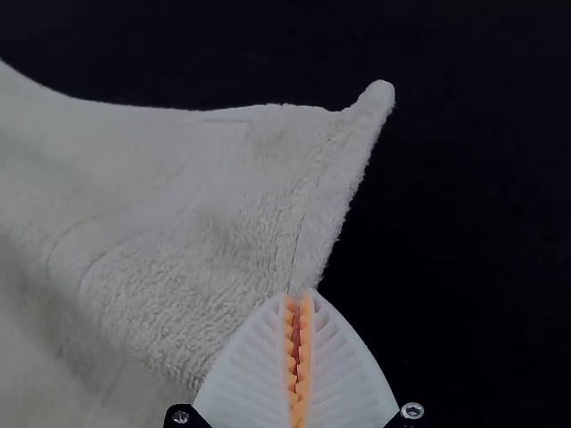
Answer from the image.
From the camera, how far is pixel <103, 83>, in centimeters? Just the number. 30.2
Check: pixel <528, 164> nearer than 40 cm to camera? Yes
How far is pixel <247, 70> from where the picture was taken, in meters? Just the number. 0.272
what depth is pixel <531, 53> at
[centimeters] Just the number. 23.3
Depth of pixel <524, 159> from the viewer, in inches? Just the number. 8.0
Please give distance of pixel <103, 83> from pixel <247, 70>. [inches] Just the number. 4.2
